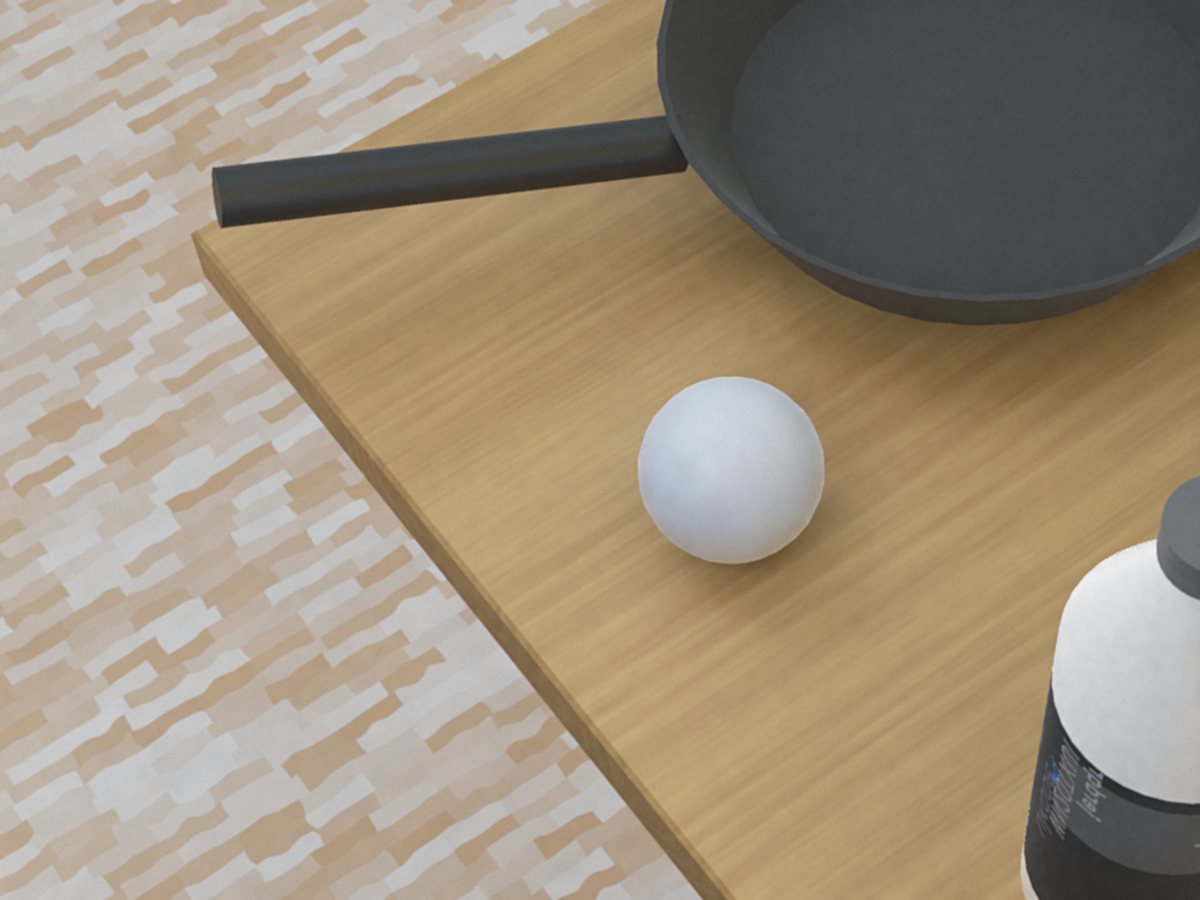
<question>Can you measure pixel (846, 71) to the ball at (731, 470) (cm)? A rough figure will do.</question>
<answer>23 cm.</answer>
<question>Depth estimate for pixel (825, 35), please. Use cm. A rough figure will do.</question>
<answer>97 cm.</answer>
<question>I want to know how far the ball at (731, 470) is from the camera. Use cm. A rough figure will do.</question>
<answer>79 cm.</answer>
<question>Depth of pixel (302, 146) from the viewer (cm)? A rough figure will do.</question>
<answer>197 cm.</answer>
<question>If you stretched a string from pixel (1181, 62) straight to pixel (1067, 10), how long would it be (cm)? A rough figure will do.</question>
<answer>5 cm.</answer>
